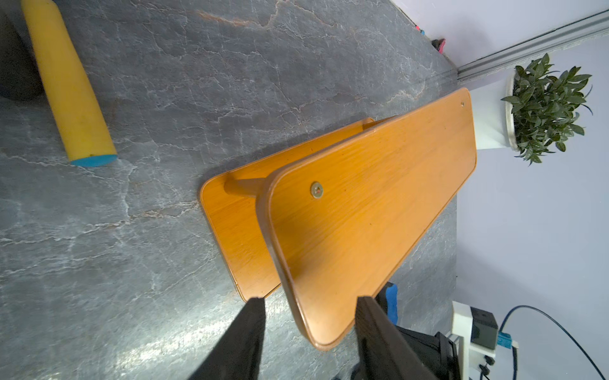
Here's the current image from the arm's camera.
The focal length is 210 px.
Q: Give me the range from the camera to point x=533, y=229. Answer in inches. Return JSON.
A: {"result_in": 21.4}
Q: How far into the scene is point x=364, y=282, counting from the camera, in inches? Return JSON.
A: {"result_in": 5.2}
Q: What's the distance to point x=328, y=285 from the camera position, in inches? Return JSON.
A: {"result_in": 4.5}
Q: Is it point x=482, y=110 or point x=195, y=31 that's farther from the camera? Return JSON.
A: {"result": "point x=482, y=110"}
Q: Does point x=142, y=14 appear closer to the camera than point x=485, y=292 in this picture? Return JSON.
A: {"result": true}
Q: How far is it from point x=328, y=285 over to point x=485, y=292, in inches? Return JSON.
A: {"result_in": 30.3}
